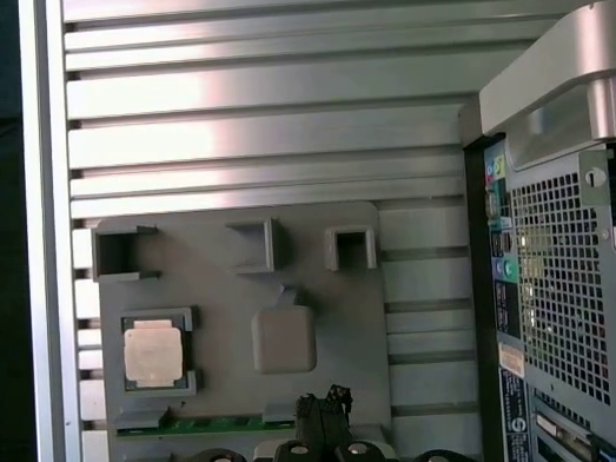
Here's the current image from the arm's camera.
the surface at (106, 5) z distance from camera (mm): 369
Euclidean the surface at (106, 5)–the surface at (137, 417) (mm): 323
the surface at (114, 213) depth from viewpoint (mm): 365
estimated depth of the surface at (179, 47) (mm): 368
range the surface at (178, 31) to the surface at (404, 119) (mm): 193
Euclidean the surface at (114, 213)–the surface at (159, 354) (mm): 116
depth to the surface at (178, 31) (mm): 368
